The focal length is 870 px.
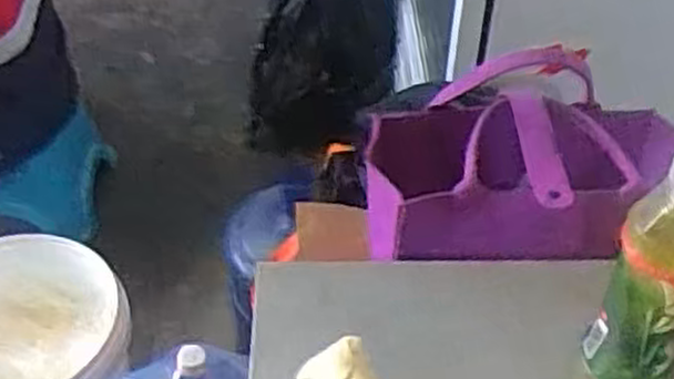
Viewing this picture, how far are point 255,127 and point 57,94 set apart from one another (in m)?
0.538

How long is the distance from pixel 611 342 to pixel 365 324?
19.6cm

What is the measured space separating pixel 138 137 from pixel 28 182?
298mm

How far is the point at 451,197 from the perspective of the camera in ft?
2.558

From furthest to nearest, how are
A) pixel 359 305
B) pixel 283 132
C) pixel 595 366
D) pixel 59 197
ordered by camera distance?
1. pixel 283 132
2. pixel 59 197
3. pixel 359 305
4. pixel 595 366

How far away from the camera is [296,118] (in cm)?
194.3

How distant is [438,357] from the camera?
700mm

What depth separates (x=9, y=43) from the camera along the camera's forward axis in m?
1.525

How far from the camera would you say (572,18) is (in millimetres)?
1290

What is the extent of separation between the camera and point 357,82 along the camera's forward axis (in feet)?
6.061

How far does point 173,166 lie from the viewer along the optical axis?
1.970 meters

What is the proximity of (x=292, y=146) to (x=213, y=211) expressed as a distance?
9.79 inches

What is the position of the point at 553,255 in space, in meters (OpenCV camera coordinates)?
(0.198, 0.060, 0.788)

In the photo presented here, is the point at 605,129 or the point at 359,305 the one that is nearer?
the point at 359,305

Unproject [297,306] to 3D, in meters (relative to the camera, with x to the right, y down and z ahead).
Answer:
(-0.032, 0.096, 0.720)

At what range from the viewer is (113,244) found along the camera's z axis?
1811 millimetres

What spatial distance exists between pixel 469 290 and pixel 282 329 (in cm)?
15.8

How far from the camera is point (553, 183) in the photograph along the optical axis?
0.781 m

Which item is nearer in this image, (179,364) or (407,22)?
(179,364)

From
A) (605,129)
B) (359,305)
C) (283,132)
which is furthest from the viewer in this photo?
(283,132)

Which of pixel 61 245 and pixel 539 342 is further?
pixel 61 245

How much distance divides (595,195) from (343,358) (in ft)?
1.035

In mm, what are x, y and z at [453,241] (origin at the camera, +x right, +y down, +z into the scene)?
(108, 47, 797)
